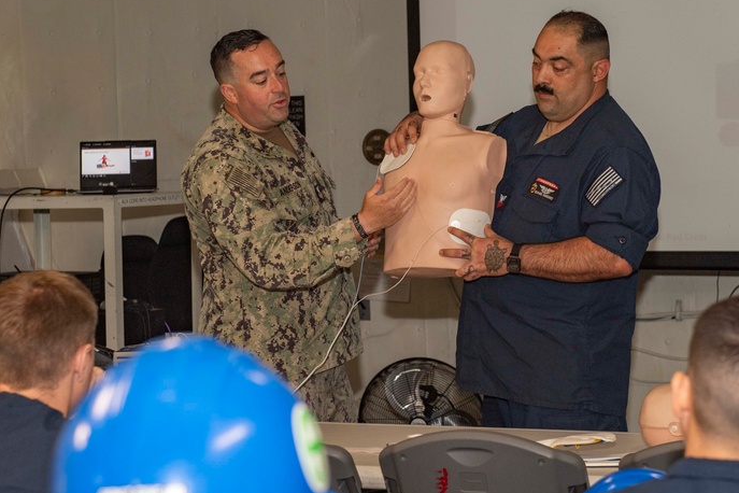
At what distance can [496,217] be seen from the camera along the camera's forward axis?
335 cm

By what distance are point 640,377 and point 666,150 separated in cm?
110

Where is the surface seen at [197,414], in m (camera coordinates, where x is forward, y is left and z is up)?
(0.68, 0.11, -0.10)

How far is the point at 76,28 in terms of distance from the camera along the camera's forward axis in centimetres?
581

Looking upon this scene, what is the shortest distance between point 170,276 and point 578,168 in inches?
107

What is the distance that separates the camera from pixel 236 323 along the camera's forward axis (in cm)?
319

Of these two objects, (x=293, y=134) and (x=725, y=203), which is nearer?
(x=293, y=134)

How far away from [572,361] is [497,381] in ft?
0.82

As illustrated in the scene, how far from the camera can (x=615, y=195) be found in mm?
3061

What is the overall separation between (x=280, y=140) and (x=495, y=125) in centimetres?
70

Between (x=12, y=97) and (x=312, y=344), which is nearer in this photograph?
(x=312, y=344)

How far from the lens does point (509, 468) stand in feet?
7.59

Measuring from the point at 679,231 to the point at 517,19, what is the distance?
3.39ft

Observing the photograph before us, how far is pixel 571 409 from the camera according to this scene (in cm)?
318

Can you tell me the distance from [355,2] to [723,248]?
212cm

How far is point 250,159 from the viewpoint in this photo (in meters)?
3.08

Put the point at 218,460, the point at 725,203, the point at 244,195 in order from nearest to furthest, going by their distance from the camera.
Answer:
the point at 218,460 < the point at 244,195 < the point at 725,203

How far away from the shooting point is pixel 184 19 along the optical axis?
5.58m

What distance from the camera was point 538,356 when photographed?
3209 mm

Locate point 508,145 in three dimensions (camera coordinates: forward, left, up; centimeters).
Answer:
(342, -43, 31)

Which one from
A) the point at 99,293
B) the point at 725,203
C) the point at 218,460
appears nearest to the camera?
the point at 218,460

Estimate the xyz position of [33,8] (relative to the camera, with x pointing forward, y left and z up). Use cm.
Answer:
(588, 181, 129)

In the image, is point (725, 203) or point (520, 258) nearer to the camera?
point (520, 258)
